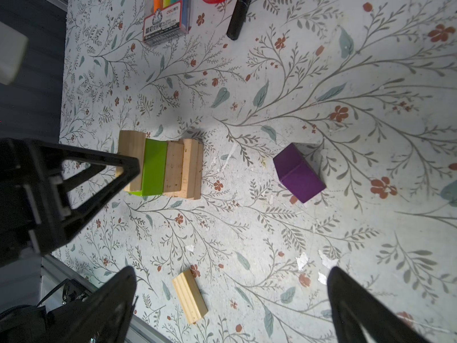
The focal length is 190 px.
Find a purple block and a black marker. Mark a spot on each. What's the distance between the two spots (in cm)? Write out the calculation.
Purple block: pixel (298, 176), depth ≈ 18.9 cm
Black marker: pixel (235, 26), depth ≈ 24.6 cm
Difference across the image ≈ 18.7 cm
Depth difference = 24.6 − 18.9 = 5.7 cm
Distance = √(difference across the image² + depth difference²) = √(18.7² + 5.7²) = 19.5 cm
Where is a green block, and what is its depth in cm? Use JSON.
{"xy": [155, 147], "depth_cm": 21.9}
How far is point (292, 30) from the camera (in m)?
0.221
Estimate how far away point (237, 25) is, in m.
0.245
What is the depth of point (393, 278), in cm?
16.7
